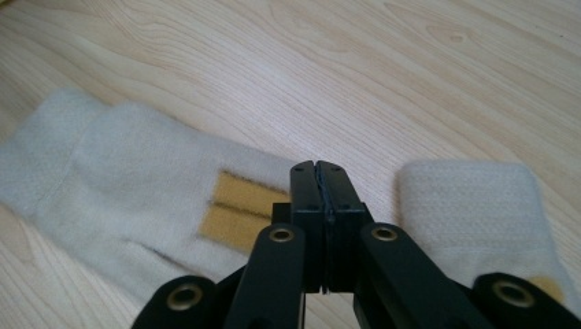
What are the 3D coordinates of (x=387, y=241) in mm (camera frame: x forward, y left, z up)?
(67, -22, -17)

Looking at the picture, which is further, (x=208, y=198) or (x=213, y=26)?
(x=213, y=26)

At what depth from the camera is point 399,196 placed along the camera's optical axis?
0.584ft

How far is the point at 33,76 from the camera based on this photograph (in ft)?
0.708

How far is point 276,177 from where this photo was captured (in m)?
0.173

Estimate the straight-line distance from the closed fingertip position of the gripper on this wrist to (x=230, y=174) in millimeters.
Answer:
72

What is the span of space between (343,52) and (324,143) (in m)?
0.077

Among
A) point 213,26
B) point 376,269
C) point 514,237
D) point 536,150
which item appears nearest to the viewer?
point 376,269

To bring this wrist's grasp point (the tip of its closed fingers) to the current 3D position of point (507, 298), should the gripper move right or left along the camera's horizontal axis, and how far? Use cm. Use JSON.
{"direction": "right", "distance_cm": 3.0}

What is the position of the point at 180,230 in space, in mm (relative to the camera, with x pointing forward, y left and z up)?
(164, 61, -37)

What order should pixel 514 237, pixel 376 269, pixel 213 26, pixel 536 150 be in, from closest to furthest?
pixel 376 269 < pixel 514 237 < pixel 536 150 < pixel 213 26

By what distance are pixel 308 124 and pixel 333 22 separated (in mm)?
94

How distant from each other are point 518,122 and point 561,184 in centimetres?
4.5

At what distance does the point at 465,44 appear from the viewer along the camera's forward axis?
222 millimetres

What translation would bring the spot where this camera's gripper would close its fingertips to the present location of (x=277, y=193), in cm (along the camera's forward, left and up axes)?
(5.5, 1.6, -1.0)

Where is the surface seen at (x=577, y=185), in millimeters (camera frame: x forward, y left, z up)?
(180, -175, -13)

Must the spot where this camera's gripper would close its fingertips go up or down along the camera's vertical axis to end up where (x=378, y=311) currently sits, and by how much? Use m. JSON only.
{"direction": "down", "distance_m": 0.025}

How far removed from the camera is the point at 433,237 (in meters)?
0.162

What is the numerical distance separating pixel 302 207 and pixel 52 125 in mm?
184

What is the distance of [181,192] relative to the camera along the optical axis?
0.167 m

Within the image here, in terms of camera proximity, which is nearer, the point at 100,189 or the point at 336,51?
the point at 100,189

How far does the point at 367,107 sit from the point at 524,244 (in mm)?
117

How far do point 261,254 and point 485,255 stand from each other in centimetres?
14.2

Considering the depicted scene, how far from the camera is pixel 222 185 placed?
168mm

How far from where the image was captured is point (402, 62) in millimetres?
216

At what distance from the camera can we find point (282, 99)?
20.4 centimetres

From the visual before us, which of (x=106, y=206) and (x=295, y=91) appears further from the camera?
(x=295, y=91)
